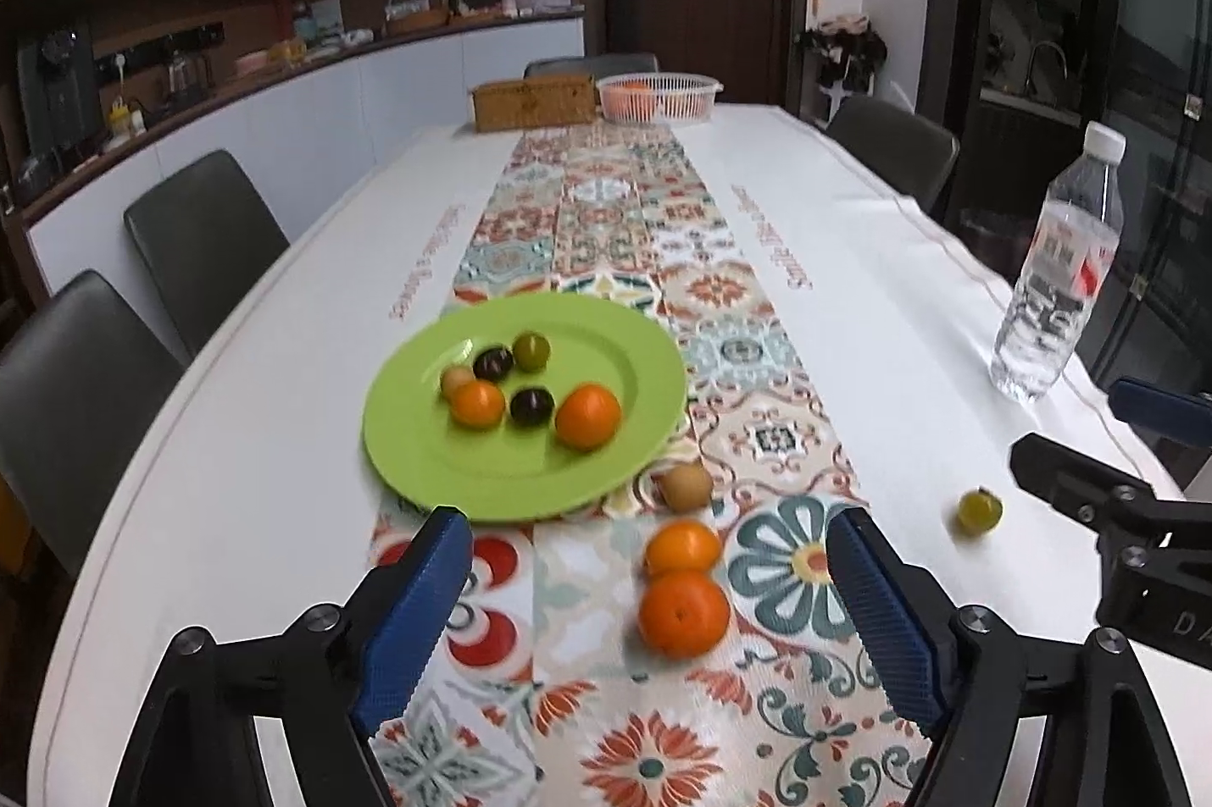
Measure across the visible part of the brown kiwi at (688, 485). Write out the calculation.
True size ≈ 2.9 cm
Edge pixels: (661, 498), (711, 476)
Apparent size = √((711 - 661)² + (498 - 476)²) = 55 px
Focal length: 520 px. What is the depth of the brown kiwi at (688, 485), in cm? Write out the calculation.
Depth = focal length × true size / apparent size = 520 × 2.9 / 55 = 27.4 cm
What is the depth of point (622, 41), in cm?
203.5
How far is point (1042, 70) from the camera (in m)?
1.840
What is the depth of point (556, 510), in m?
0.259
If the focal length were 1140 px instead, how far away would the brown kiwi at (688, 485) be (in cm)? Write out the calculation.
Depth = focal length × true size / apparent size = 1140 × 2.9 / 55 = 60.1 cm
